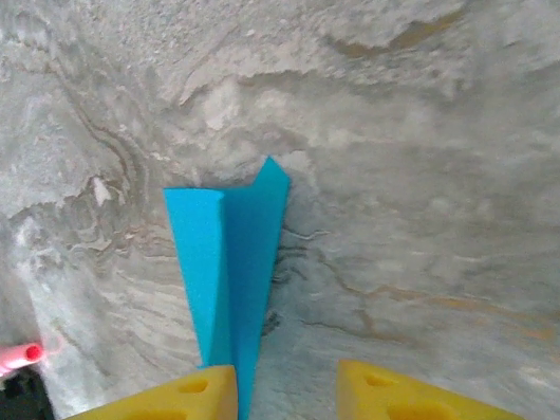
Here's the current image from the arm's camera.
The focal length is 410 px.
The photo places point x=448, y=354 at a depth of 11.8 centimetres.
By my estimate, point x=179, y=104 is 18.2 centimetres from the camera.
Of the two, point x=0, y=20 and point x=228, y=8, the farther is point x=0, y=20.
